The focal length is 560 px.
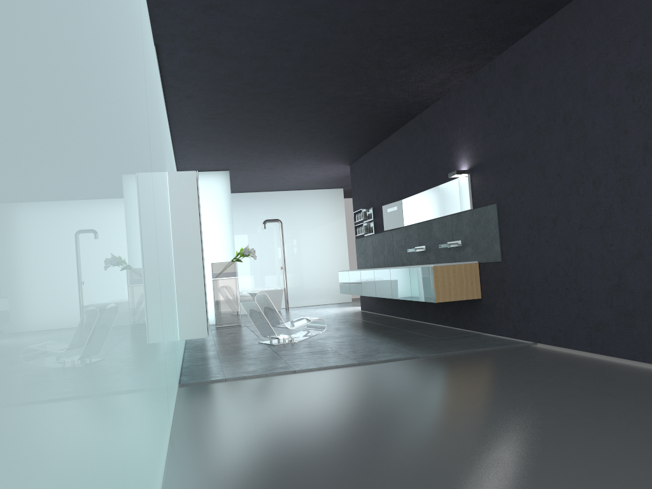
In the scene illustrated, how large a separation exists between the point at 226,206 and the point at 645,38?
10.4 metres

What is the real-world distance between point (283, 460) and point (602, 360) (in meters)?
3.88

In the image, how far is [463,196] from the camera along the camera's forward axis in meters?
8.66

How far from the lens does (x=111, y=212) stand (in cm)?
195

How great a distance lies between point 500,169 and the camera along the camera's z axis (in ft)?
25.1

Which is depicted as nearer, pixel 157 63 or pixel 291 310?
pixel 157 63

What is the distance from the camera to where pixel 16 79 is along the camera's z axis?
0.94 metres

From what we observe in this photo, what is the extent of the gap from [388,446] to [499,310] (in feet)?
15.8

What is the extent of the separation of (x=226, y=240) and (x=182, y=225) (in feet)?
21.5

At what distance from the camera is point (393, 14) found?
6.01 metres

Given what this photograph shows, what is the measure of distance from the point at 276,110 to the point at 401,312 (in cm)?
498

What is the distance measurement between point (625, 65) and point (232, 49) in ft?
13.7

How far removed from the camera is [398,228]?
37.9 ft

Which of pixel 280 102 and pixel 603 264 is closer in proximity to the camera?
pixel 603 264

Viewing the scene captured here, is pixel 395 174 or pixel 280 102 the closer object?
pixel 280 102

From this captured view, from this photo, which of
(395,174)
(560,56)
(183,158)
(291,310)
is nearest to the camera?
(560,56)

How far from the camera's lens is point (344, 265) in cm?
1857

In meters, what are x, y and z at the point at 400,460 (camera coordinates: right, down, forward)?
(0.43, 1.19, 3.31)

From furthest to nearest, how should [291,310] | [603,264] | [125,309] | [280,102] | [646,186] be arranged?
[291,310] > [280,102] > [603,264] > [646,186] > [125,309]

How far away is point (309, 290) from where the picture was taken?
18.3 meters

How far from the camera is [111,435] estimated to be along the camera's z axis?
1.62m

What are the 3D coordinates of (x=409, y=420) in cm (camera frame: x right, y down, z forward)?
(61, 120, 414)

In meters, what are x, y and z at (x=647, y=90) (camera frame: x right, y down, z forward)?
(2.93, -1.51, 5.14)
